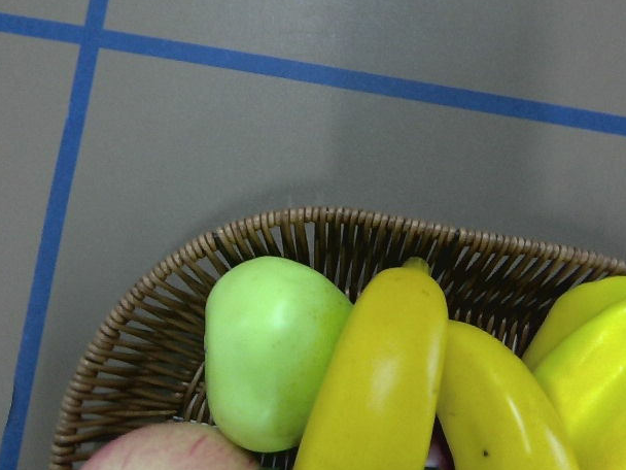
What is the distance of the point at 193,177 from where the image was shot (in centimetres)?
24.4

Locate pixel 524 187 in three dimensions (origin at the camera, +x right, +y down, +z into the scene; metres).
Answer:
(0.110, -0.025, 0.247)

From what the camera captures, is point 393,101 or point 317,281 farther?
point 393,101

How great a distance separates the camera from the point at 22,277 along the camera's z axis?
0.240 m

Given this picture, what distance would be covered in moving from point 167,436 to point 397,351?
0.094 m

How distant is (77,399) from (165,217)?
0.305ft

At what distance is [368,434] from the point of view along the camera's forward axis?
0.129 metres

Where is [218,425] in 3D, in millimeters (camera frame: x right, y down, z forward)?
(-35, 71, 178)

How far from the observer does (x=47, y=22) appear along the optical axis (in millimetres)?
247

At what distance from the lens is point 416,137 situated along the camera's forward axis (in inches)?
9.74

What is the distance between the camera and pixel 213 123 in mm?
246

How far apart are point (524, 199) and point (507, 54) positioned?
7.7 cm

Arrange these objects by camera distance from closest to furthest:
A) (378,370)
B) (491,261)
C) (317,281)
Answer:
(378,370)
(317,281)
(491,261)

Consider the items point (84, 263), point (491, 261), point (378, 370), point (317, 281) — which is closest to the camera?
point (378, 370)

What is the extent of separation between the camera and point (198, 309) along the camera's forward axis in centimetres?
21.8

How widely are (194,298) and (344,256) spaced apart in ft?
0.234

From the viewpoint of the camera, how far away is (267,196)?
0.245 metres

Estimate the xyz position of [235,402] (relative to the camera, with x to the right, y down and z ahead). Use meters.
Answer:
(-0.028, 0.061, 0.172)

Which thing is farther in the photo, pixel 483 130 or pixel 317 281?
pixel 483 130

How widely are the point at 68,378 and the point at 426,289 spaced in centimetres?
19.0

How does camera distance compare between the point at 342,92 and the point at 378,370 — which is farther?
the point at 342,92

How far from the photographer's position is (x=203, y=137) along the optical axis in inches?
9.66

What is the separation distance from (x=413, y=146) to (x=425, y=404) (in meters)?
0.148
